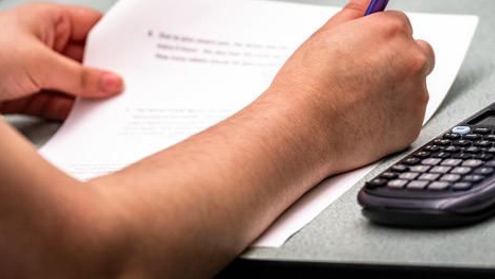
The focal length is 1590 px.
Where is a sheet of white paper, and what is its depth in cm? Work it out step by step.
Pixel: (209, 79)
Edge pixels: (47, 142), (470, 40)
Size in the image = √((470 - 47)² + (142 - 40)²) = 435 px
Actual size ≈ 26.1 cm
Distance from the camera = focal length · actual size / size in the image = 1590 · 26.1 / 435 = 95.4 cm
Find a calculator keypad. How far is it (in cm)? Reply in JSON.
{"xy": [453, 160], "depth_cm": 78.8}
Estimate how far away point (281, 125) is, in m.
0.81
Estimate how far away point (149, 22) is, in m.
1.00
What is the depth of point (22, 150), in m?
0.71
